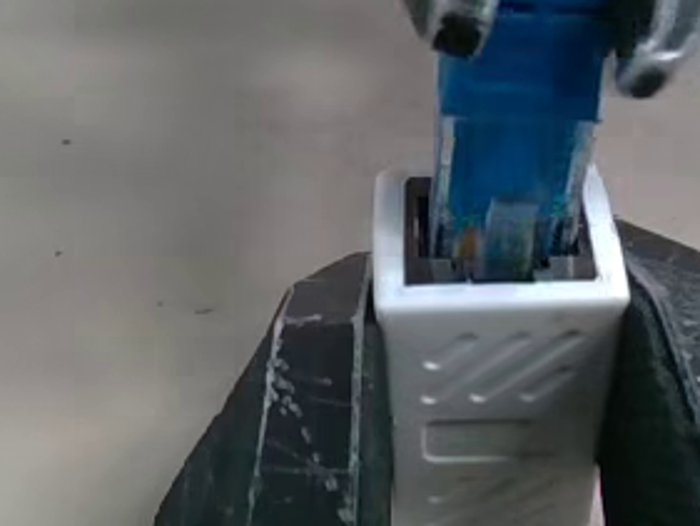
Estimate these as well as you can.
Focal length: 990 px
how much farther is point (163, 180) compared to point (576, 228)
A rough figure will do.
4 centimetres
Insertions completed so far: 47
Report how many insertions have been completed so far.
So far, 47 insertions have been completed.
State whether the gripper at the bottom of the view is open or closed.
The gripper is closed around the white connector.
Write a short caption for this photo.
A blue cable's clear plug sits in the opening of a white connector held between dark gripper fingers.
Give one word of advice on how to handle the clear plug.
Gently
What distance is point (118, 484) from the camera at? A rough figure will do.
9 centimetres
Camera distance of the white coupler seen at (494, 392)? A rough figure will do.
8 centimetres
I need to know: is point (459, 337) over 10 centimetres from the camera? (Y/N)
N
